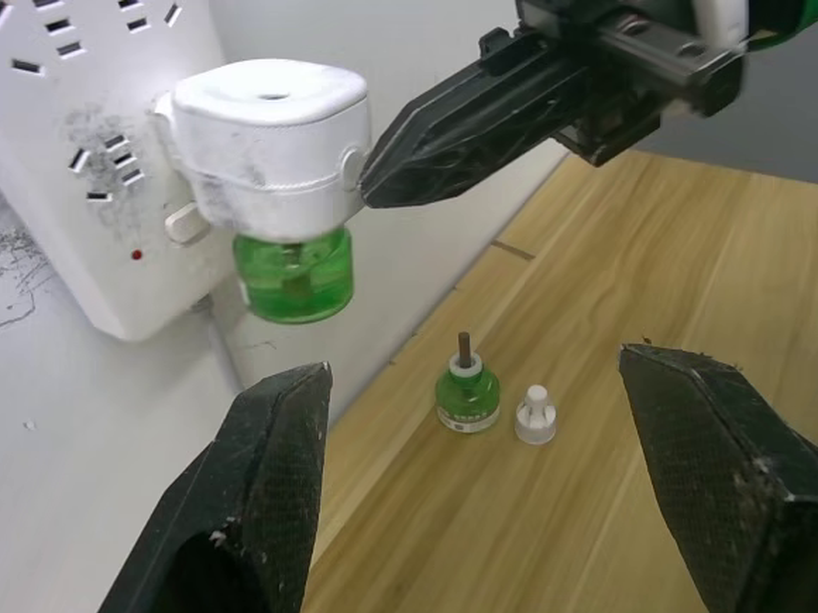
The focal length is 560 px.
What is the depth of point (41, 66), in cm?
15.4
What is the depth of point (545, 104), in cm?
15.8
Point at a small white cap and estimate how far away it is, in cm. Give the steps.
Position in the image: (536, 415)
Edges: (516, 415), (556, 415)
Apparent size = 556 - 516 = 40 px
Physical size ~ 2.6 cm
Depth = focal length * physical size / apparent size = 560 * 2.6 / 40 = 36.4 cm
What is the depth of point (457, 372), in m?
0.374
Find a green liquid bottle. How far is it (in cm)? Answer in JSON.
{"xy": [295, 282], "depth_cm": 18.3}
